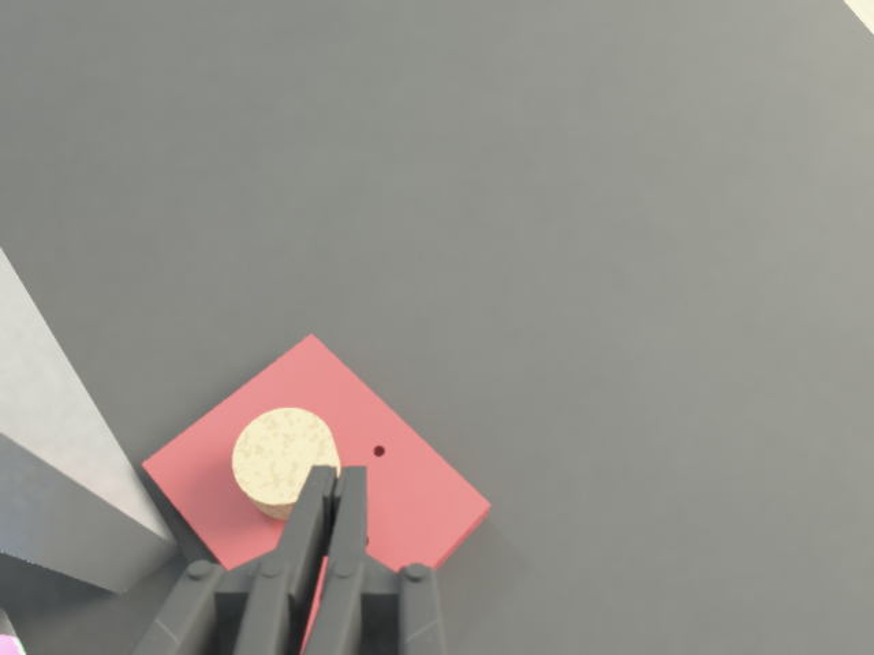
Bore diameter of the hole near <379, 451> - 5mm
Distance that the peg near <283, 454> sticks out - 21mm
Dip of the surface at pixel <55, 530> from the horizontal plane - 90 degrees
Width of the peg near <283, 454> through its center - 36mm
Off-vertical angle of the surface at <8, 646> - 2 degrees
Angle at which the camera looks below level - 59 degrees
